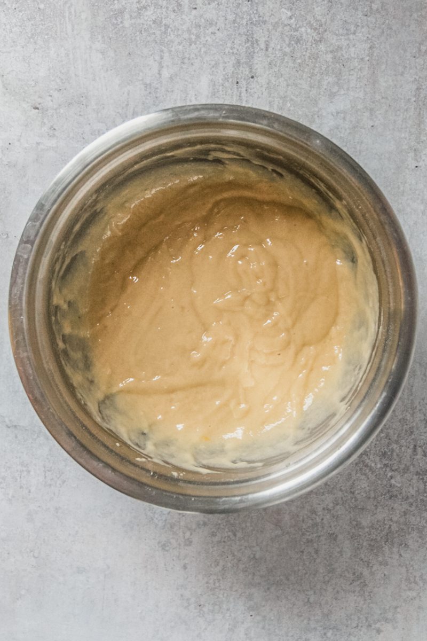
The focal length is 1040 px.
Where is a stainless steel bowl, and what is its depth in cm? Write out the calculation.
Location: (192, 143)
Edge pixels: (173, 505), (243, 108)
Size in the image = sqrt((243 - 173)**2 + (505 - 108)**2) = 403 px
Real size ~ 23.5 cm
Depth = focal length * real size / size in the image = 1040 * 23.5 / 403 = 60.6 cm
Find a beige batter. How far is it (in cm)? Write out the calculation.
Location: (224, 313)
Edge pixels: (163, 459), (278, 179)
Size in the image = sqrt((278 - 163)**2 + (459 - 179)**2) = 303 px
Real size ~ 19.0 cm
Depth = focal length * real size / size in the image = 1040 * 19.0 / 303 = 65.2 cm
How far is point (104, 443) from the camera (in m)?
0.616
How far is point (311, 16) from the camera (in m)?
0.697
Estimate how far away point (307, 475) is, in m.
0.601
